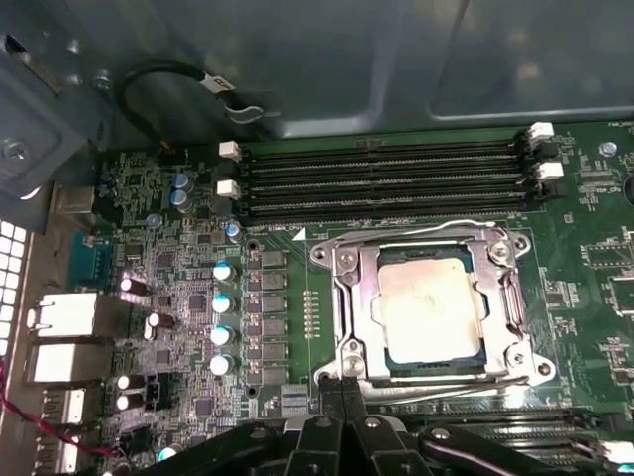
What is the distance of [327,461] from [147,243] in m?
0.144

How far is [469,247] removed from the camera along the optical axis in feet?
0.586

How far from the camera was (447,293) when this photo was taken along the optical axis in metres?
0.170

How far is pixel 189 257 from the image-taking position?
0.190 m

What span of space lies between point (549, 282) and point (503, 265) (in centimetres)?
2.4

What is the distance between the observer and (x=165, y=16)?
13.4cm

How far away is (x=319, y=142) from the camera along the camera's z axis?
202mm

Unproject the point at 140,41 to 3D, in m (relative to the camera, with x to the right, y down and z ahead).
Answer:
(-0.064, -0.074, 0.143)

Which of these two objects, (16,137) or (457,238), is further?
(457,238)

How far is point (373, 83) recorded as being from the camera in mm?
171

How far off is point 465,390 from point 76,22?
7.92 inches

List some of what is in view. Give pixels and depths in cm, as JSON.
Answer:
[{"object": "cpu", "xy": [431, 312], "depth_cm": 16.8}]

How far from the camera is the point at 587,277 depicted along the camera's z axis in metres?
0.177

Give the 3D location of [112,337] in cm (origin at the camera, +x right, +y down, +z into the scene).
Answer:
(-8.9, 4.2, 17.2)

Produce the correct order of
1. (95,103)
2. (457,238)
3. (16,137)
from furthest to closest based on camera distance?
(457,238) > (95,103) > (16,137)

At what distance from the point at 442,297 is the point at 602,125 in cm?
12.8

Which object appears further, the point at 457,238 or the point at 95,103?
the point at 457,238

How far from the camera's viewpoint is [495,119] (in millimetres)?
195
